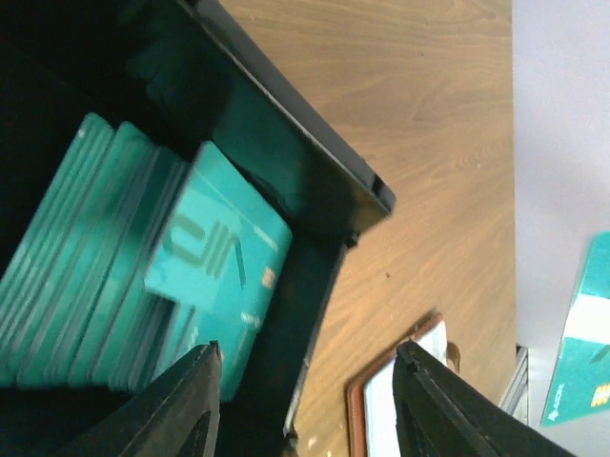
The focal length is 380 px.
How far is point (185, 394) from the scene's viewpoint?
0.233ft

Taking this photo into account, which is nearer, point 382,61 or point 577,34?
point 382,61

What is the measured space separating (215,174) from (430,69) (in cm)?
28.4

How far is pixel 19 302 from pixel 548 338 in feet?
2.551

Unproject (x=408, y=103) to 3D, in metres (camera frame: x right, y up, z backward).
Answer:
(0.089, 0.110, -0.316)

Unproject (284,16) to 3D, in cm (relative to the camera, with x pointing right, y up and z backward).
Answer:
(-1.1, 12.1, -20.8)

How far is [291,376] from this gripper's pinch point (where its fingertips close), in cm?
8.2

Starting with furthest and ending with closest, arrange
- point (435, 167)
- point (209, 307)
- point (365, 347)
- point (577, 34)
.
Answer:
point (577, 34) → point (435, 167) → point (365, 347) → point (209, 307)

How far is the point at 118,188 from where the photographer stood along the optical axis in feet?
0.417

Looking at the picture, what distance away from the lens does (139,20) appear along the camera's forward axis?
0.088 metres

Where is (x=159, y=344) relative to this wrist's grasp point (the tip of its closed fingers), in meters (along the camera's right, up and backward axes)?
(-0.053, -0.007, -0.040)

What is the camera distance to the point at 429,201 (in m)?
0.356

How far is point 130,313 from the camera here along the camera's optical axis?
13.2cm

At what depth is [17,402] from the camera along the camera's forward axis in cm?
10.9

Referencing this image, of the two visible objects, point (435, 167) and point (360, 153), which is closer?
point (360, 153)

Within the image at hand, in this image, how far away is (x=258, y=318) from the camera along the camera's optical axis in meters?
0.185

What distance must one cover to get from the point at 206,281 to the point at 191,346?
2.5 cm

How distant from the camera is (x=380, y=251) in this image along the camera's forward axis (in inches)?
11.72

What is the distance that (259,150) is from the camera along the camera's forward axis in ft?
0.430

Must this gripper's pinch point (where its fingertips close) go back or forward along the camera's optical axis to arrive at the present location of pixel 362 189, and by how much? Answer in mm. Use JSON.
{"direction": "forward", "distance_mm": 43}

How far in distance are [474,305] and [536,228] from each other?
0.782 feet

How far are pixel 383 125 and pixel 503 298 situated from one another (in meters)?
0.418

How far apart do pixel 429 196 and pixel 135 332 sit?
0.295 metres

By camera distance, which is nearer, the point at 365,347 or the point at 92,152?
the point at 92,152

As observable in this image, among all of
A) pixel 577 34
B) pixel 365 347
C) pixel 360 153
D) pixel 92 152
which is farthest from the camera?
pixel 577 34

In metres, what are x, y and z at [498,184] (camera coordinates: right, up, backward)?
(0.271, 0.067, -0.515)

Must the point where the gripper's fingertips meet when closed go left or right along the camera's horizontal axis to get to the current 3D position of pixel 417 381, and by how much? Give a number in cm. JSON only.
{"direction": "right", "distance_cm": 2.3}
